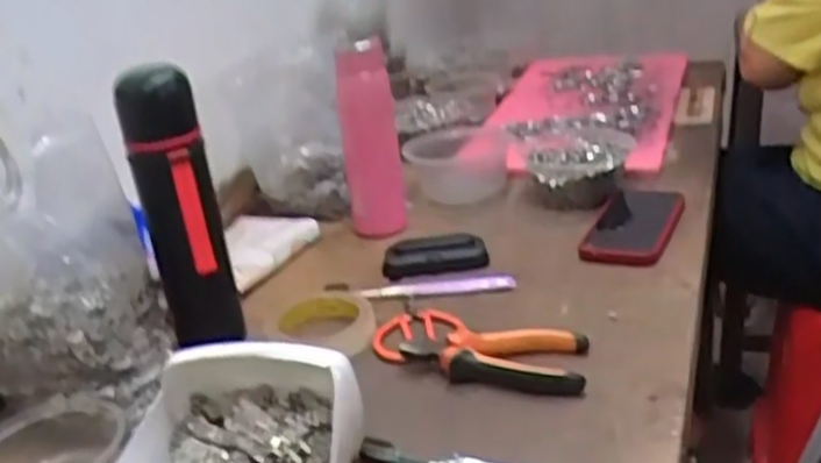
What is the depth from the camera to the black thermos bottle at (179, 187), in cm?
74.9
